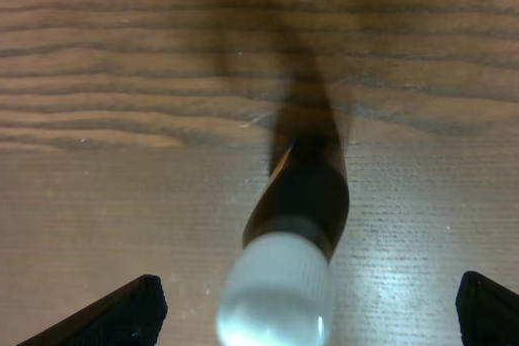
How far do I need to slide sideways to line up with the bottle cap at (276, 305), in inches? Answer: Roughly 0.2 inches to the left.
